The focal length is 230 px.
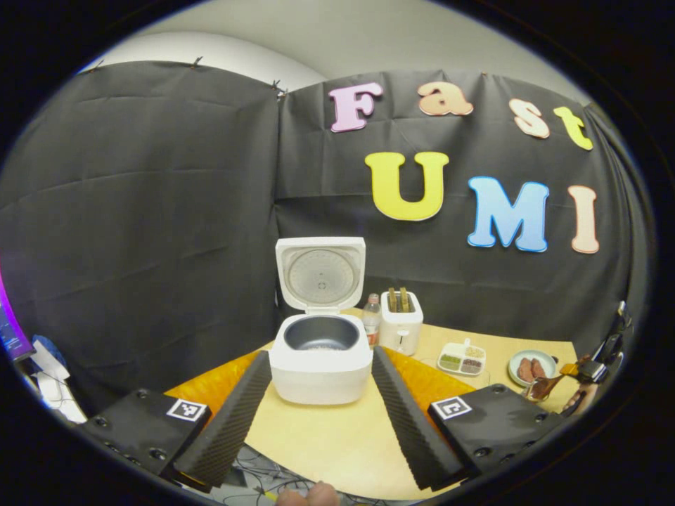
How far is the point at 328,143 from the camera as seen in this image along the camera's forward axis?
1045 mm

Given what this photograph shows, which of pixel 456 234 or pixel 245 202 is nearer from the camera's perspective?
pixel 456 234

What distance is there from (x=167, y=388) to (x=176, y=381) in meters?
0.069

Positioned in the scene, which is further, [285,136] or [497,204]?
[285,136]

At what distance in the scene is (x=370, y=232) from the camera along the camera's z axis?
39.64 inches

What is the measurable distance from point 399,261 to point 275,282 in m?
0.709

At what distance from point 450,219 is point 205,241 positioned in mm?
1049

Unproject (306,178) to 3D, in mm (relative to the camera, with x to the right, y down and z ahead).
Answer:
(-157, -450, 1127)

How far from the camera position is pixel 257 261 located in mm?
1131

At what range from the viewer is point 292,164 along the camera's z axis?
116.8 cm

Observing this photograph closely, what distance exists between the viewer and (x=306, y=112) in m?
1.086

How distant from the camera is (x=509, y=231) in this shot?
0.705 m

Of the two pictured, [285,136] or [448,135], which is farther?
[285,136]

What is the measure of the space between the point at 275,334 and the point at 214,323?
0.453 meters

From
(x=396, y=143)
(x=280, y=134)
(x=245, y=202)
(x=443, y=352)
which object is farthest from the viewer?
(x=280, y=134)

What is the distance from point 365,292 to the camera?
1.054 metres

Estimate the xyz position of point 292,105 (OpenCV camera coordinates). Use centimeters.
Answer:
(-26.3, -108.9, 113.0)

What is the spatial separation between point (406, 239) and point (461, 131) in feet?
2.003

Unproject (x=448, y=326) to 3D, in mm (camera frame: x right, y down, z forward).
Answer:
(518, 379, 895)

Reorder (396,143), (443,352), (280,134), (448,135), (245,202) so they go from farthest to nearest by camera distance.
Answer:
(280,134) → (245,202) → (396,143) → (448,135) → (443,352)

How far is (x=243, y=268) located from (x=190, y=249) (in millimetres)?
314

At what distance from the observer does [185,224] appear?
2.535 ft

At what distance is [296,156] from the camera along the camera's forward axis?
1.148 metres
